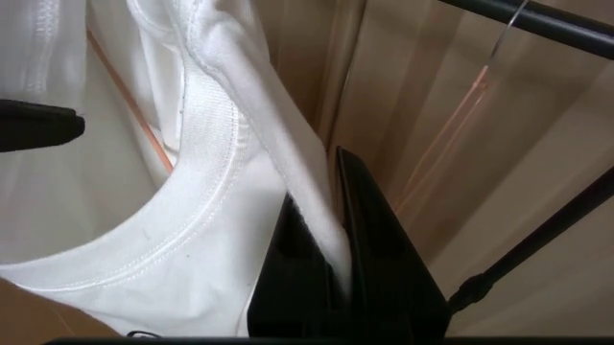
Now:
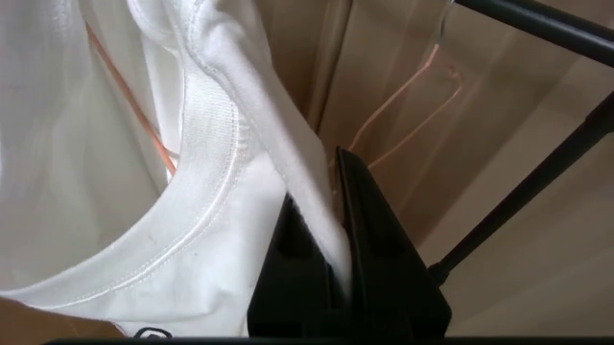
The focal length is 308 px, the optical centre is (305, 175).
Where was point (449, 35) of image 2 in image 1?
[465, 43]
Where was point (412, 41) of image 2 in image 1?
[425, 50]
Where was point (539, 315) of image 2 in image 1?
[565, 310]
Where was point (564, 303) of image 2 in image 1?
[591, 297]
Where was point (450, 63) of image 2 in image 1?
[466, 70]
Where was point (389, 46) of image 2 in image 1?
[402, 55]
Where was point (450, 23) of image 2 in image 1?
[466, 31]
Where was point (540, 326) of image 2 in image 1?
[567, 320]
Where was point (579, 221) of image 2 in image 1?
[606, 219]
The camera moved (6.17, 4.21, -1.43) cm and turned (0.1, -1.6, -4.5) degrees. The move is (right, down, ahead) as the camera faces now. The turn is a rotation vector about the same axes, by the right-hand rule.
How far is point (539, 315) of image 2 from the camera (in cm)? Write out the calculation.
Same point in image 1: (565, 310)
Lens distortion: too large to triangulate
Depth by eye ≈ 74.4 cm
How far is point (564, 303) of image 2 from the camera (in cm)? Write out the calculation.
Same point in image 1: (591, 297)
Lens distortion: too large to triangulate
Depth by eye ≈ 68.4 cm
